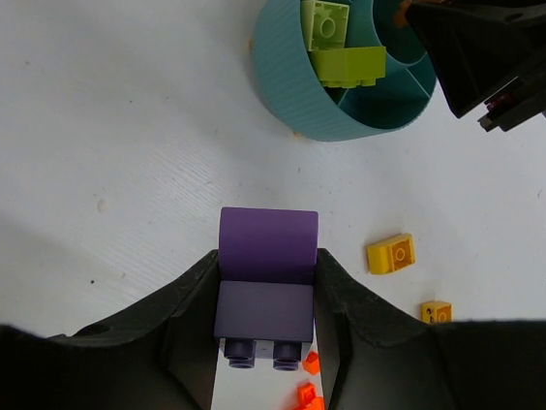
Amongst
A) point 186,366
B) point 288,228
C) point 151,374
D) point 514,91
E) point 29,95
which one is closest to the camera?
point 151,374

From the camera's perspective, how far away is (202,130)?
1.048ft

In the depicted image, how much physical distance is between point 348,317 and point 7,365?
0.199ft

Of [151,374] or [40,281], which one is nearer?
[151,374]

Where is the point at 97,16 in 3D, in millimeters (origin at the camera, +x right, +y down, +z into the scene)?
(-127, -136, 278)

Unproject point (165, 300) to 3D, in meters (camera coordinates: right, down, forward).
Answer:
(-0.026, 0.023, 0.091)

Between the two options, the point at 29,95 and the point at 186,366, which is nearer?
the point at 186,366

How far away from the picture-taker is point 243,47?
1.104ft

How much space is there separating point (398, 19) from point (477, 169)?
0.337 metres

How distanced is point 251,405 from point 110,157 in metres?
0.249

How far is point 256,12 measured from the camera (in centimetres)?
34.3

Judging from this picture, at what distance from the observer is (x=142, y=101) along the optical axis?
29.5 cm

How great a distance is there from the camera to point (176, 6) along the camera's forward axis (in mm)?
307

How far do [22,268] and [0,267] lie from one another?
12mm

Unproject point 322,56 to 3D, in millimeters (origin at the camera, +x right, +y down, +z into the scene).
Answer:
(33, -98, 253)

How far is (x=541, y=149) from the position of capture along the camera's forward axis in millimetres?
611

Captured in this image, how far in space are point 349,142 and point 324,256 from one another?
0.953 ft

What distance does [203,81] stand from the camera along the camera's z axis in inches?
12.56

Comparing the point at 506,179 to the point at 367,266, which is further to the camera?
the point at 506,179

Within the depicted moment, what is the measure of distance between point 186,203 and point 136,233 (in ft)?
0.151

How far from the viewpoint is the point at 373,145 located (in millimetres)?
418

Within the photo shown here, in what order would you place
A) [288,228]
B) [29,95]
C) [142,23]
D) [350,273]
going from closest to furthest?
1. [288,228]
2. [29,95]
3. [142,23]
4. [350,273]

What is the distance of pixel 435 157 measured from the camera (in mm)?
471
